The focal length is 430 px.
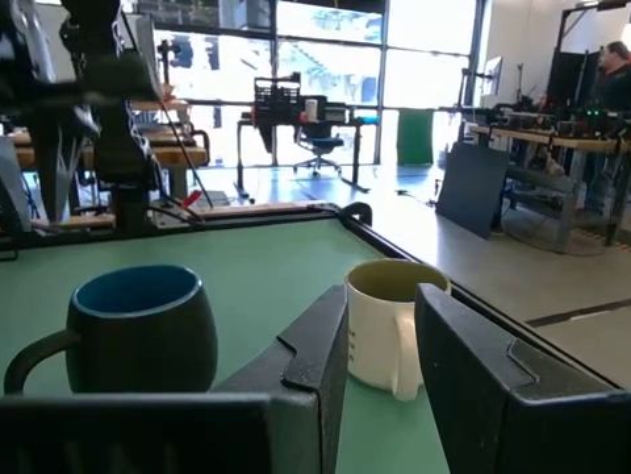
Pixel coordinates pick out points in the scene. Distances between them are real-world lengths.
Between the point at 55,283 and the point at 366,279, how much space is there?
1.312 feet

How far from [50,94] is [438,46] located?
509.0 centimetres

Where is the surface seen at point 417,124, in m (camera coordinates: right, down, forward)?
(1.085, -1.191, 4.452)

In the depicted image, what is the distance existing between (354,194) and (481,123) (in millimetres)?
1206

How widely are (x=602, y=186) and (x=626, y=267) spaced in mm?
942

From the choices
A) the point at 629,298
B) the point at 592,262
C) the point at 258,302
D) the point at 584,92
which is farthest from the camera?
the point at 584,92

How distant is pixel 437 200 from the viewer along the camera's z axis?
11.861 feet

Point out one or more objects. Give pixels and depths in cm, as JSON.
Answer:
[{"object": "blue mug", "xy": [143, 344], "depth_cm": 27.0}, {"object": "olive-lined mug", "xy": [392, 327], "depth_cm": 34.6}]

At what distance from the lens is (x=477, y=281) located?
7.728 ft

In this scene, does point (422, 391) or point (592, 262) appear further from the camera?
point (592, 262)

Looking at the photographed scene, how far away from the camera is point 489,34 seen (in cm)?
458.1

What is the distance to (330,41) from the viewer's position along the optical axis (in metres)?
4.39

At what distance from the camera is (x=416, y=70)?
4675mm

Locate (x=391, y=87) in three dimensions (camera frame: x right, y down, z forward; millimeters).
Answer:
(840, -1646, 4653)

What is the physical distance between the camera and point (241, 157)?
147.38 inches

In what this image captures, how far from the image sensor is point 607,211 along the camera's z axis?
3.27 meters

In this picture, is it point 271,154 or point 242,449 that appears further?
point 271,154

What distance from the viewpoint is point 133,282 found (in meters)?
0.34
